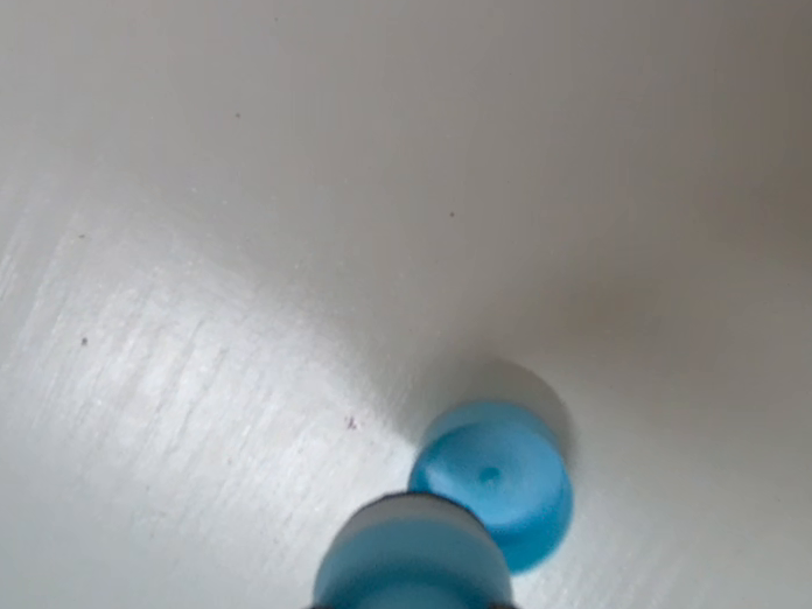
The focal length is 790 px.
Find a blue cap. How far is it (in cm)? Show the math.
Location: (488, 462)
Edges: (435, 421), (567, 528)
Apparent size = sqrt((567 - 435)**2 + (528 - 421)**2) = 170 px
Actual size ~ 2.8 cm
Depth = focal length * actual size / apparent size = 790 * 2.8 / 170 = 13.0 cm
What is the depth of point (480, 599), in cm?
8.8
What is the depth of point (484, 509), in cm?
13.1
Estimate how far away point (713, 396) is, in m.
0.130
